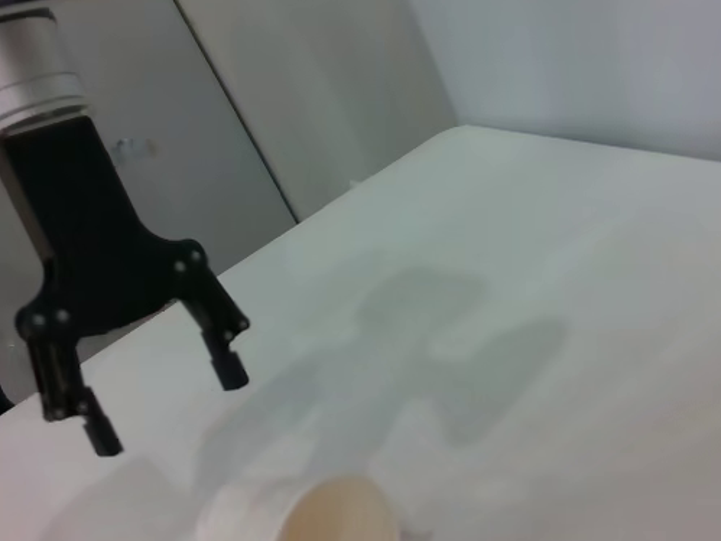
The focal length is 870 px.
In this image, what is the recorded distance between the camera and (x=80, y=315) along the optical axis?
36.3 cm

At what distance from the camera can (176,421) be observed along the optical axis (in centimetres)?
61.3

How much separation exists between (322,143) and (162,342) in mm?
724

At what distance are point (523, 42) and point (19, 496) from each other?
1.684 ft

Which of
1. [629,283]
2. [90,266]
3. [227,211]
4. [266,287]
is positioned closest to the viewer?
[90,266]

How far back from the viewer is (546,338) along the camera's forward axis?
51.7 cm

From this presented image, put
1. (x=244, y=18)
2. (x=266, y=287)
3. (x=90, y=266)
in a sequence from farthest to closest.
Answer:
(x=244, y=18)
(x=266, y=287)
(x=90, y=266)

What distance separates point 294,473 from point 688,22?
375 mm

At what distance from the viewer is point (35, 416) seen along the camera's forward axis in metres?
0.712

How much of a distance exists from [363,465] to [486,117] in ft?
1.454

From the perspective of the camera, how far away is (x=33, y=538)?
1.855ft

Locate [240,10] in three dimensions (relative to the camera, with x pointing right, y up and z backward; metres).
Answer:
(-0.182, 0.397, -1.350)

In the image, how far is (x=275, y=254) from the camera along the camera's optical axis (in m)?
0.789

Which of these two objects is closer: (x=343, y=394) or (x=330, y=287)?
(x=343, y=394)

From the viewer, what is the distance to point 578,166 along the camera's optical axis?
0.683 m

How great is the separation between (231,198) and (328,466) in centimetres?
118.7

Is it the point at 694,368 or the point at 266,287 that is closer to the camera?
the point at 694,368

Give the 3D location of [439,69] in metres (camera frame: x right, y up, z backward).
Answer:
(0.077, 0.195, -0.851)

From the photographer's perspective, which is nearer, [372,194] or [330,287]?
[330,287]

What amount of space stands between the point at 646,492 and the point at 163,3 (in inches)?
51.28

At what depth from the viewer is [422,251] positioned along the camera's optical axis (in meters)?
0.674

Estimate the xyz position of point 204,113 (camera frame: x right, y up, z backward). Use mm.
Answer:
(-277, 280, -1568)

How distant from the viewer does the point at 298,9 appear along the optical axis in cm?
121.2
